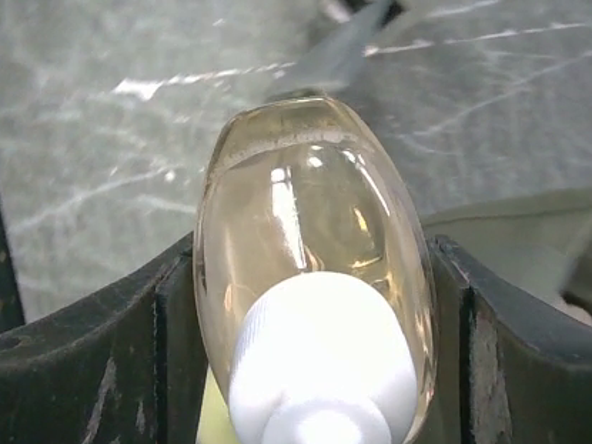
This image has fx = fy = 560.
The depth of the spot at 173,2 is 20.2 inches.
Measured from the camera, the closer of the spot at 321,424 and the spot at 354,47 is the spot at 321,424.
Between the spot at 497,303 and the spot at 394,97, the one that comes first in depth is the spot at 497,303.
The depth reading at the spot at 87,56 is 19.4 inches.
